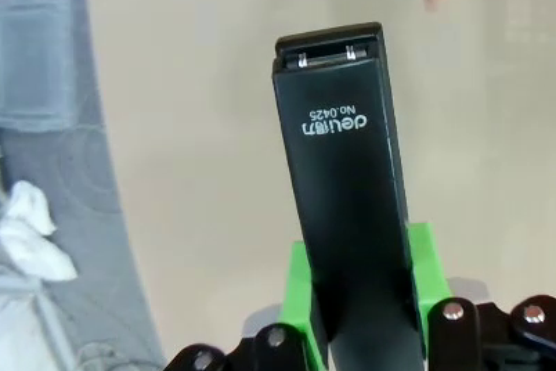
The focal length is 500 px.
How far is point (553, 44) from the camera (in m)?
0.436
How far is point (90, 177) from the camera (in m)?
1.274
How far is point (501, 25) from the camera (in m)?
0.426
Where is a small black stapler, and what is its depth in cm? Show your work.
Location: (343, 182)
Edge pixels: (301, 226), (406, 209)
Span in the image = sqrt((406 - 301)^2 + (226 - 209)^2) = 106 px
Actual span ≈ 2.8 cm
Distance from the camera = focal length * actual span / span in the image = 500 * 2.8 / 106 = 13.2 cm
